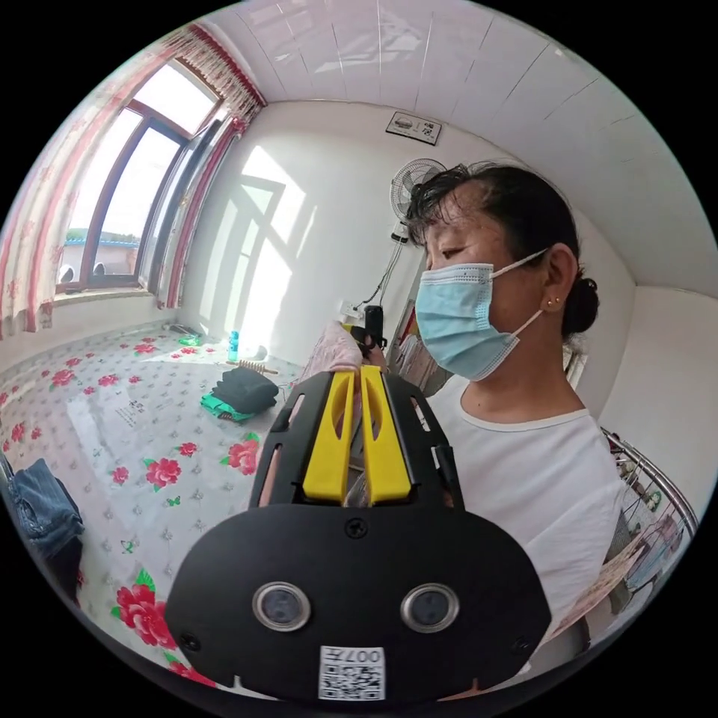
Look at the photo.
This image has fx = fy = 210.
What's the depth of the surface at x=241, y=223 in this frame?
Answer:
1.69 meters.
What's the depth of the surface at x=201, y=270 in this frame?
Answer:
1.85 meters.
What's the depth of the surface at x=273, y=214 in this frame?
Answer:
1.66 meters.
